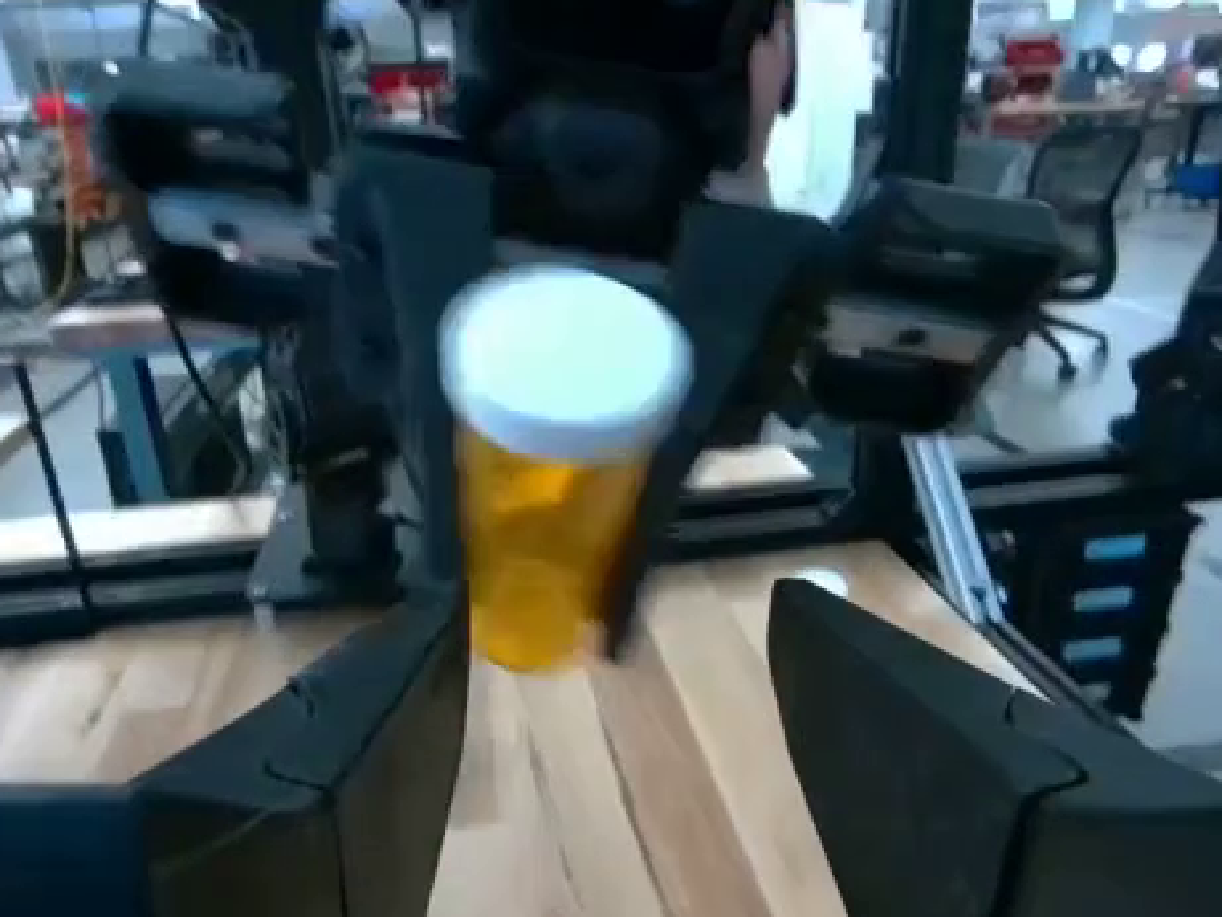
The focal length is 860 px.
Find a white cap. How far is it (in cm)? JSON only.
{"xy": [565, 353], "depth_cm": 9.8}
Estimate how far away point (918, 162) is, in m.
0.497
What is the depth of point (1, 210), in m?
4.126
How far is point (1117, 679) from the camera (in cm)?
66.4
